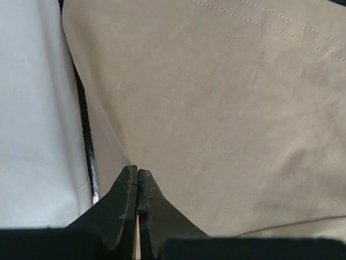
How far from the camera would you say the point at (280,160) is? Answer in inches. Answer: 7.9 in
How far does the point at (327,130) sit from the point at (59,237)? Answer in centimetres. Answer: 19.4 cm
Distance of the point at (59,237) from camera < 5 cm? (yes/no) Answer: yes
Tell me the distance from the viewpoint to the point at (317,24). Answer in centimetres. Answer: 17.8 cm
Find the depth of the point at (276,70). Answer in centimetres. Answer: 18.2 cm
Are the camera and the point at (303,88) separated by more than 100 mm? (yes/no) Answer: yes
